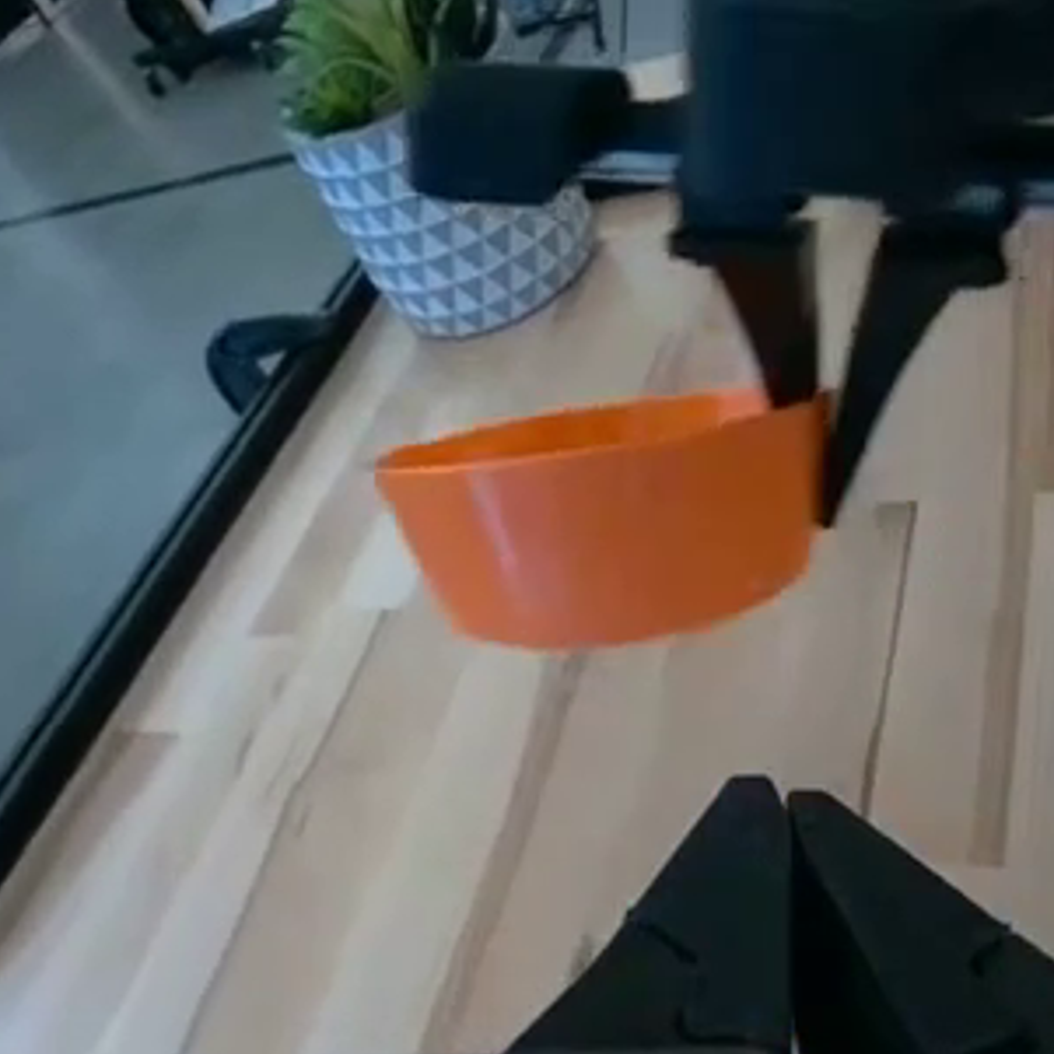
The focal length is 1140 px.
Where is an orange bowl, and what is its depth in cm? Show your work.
Position in the image: (597, 523)
Opposite edges: (416, 554), (817, 492)
Span in the image = √((817 − 416)² + (554 − 492)²) = 406 px
Real span ≈ 9.4 cm
Distance = focal length × real span ÷ span in the image = 1140 × 9.4 ÷ 406 = 26.4 cm
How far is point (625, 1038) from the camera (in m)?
0.061
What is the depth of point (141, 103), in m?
4.209
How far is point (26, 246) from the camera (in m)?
3.609
